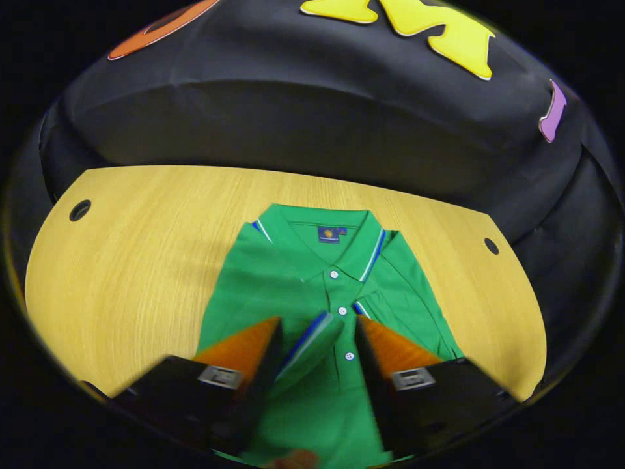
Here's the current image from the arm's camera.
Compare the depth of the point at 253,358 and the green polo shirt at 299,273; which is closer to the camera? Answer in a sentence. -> When the point at 253,358 and the green polo shirt at 299,273 are compared by distance to the camera, the closer is the point at 253,358.
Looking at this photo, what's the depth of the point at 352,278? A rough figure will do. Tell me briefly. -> The depth of the point at 352,278 is 8 inches.
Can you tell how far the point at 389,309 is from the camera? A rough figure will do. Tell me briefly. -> The point at 389,309 sits 7 inches from the camera.
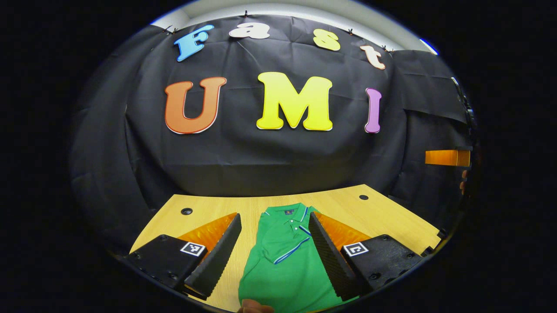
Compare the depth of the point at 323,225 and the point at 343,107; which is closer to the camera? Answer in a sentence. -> When the point at 323,225 and the point at 343,107 are compared by distance to the camera, the closer is the point at 323,225.
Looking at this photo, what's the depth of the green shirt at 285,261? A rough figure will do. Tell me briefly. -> The depth of the green shirt at 285,261 is 10 inches.
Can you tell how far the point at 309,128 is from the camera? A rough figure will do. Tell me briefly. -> The point at 309,128 sits 22 inches from the camera.
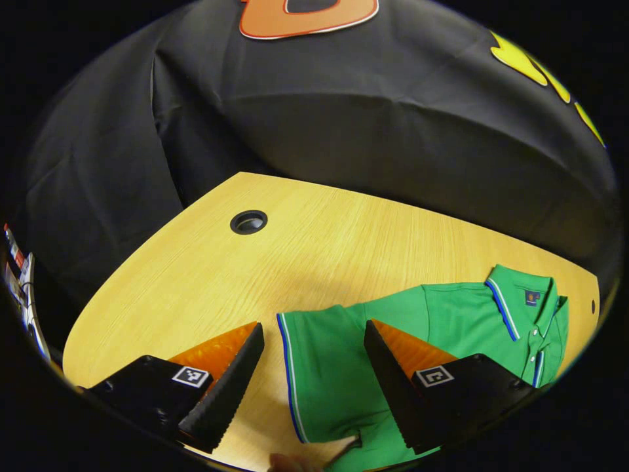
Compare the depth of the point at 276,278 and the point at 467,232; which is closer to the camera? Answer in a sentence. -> When the point at 276,278 and the point at 467,232 are compared by distance to the camera, the closer is the point at 276,278.
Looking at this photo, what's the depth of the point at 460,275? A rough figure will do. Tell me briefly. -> The depth of the point at 460,275 is 7 inches.
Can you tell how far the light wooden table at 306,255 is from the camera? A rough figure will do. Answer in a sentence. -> The light wooden table at 306,255 sits 8 inches from the camera.
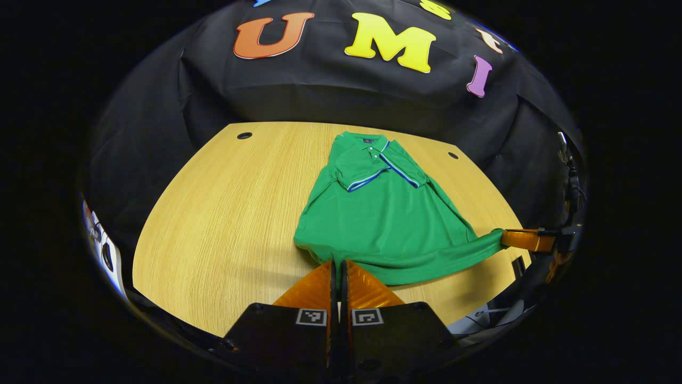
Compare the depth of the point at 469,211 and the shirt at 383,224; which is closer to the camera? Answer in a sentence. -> When the point at 469,211 and the shirt at 383,224 are compared by distance to the camera, the closer is the shirt at 383,224.
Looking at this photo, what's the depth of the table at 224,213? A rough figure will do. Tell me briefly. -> The depth of the table at 224,213 is 10 inches.
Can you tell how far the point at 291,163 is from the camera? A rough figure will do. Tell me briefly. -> The point at 291,163 sits 15 inches from the camera.
